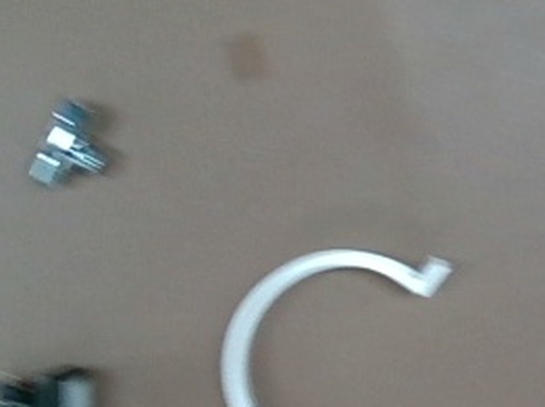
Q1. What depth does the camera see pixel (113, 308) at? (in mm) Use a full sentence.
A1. The depth of pixel (113, 308) is 573 mm.

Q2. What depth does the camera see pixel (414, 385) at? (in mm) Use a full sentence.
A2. The depth of pixel (414, 385) is 555 mm.

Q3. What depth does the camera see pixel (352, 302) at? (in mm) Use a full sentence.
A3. The depth of pixel (352, 302) is 558 mm.

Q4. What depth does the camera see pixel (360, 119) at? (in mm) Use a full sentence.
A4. The depth of pixel (360, 119) is 555 mm.

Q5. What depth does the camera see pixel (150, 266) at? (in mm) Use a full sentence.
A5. The depth of pixel (150, 266) is 570 mm.

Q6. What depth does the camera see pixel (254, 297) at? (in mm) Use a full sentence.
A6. The depth of pixel (254, 297) is 550 mm.

